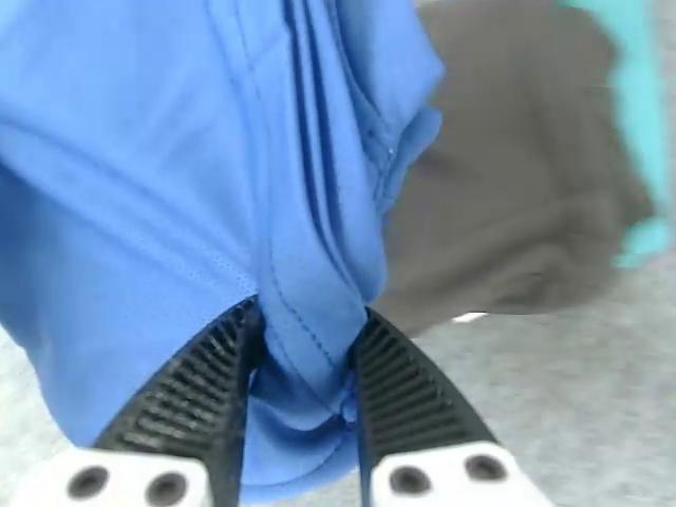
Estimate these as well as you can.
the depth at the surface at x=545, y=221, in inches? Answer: The surface at x=545, y=221 sits about 9 inches away.
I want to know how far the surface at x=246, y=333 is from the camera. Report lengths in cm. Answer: It's about 11 centimeters away.
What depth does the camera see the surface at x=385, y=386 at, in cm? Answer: That's 10 centimeters.
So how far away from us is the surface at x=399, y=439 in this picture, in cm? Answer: Around 9 centimeters.
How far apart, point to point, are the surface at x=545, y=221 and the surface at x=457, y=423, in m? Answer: ~0.18 meters
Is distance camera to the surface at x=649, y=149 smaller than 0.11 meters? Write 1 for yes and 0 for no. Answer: 0
